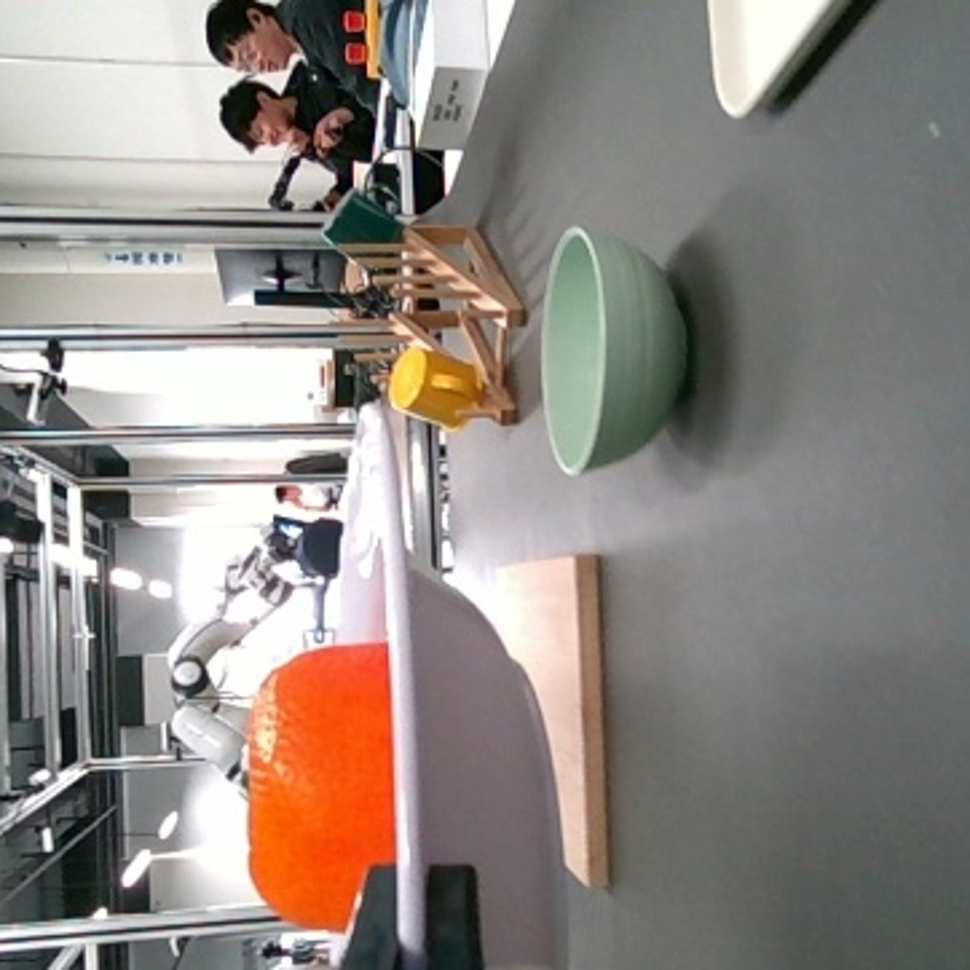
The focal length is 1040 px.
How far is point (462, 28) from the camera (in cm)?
114.2
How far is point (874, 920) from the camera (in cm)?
38.3
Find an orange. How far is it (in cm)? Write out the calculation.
Location: (322, 706)
Edges: (321, 649), (321, 928)
Apparent size = 928 - 649 = 279 px
Real size ≈ 5.7 cm
Distance from the camera = focal length · real size / apparent size = 1040 · 5.7 / 279 = 21.2 cm
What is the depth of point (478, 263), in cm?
112.0
